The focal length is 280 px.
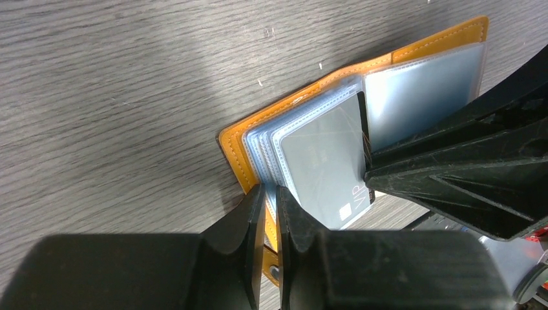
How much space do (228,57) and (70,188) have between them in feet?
0.273

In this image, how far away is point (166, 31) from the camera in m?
0.104

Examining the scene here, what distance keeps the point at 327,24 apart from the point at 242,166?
8.0 cm

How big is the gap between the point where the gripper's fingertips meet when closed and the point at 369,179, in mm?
62

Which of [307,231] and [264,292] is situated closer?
[307,231]

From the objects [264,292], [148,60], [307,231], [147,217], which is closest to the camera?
[307,231]

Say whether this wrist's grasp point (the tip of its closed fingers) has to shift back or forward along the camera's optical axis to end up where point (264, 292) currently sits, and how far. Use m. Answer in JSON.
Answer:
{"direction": "forward", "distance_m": 0.049}

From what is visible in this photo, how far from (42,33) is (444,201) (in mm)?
199

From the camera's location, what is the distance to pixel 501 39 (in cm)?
20.9

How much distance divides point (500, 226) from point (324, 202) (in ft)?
0.314

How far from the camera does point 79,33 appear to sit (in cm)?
9.2

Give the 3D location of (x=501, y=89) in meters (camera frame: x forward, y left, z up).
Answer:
(0.135, -0.111, 0.032)

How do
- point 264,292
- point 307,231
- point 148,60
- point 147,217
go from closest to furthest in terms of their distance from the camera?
1. point 307,231
2. point 148,60
3. point 147,217
4. point 264,292

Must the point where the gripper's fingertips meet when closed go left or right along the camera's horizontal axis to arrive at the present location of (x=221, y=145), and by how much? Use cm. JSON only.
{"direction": "left", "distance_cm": 2.1}

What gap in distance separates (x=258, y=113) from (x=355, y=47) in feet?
0.214

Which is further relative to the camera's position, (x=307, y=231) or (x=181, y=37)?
(x=181, y=37)

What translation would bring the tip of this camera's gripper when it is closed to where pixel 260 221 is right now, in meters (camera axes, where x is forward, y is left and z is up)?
(-0.035, 0.003, -0.008)

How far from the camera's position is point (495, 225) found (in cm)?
15.1

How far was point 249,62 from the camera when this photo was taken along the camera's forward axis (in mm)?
124

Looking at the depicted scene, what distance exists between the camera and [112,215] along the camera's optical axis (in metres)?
0.123

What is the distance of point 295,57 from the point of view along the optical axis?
0.134m

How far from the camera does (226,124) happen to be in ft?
0.430

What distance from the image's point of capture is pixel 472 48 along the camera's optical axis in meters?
0.150

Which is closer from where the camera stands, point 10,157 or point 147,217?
point 10,157

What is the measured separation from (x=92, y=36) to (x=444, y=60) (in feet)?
0.538

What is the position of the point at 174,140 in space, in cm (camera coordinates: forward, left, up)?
(12.2, 4.4, 0.7)

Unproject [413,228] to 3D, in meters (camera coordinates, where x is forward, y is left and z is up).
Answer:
(0.266, -0.134, -0.070)
